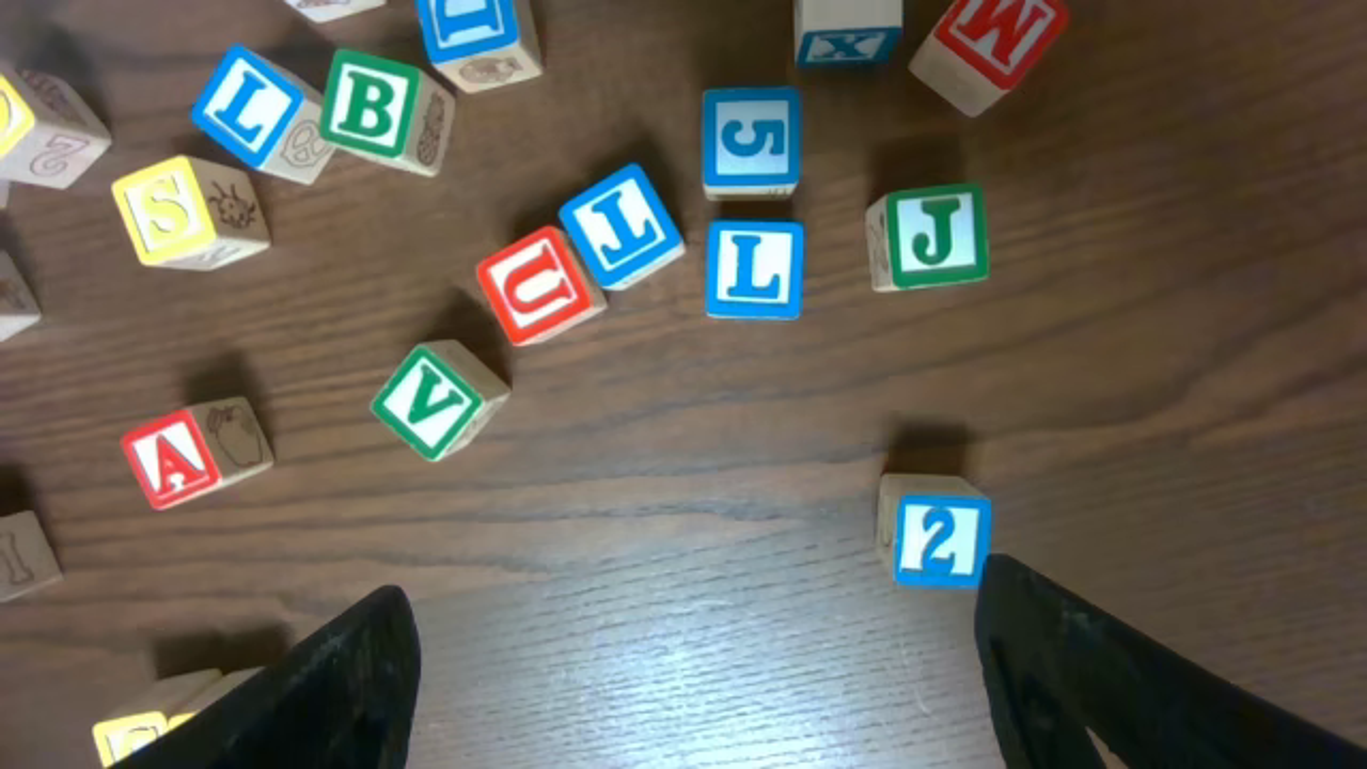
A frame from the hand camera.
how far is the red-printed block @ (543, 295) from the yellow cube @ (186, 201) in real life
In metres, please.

Estimated: 0.126 m.

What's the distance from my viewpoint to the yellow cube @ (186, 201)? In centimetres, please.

Roughly 23.1 cm from the viewpoint.

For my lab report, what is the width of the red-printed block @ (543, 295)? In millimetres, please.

Just about 32 mm.

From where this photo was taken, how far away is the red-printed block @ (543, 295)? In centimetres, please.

Estimated at 22.4 cm.

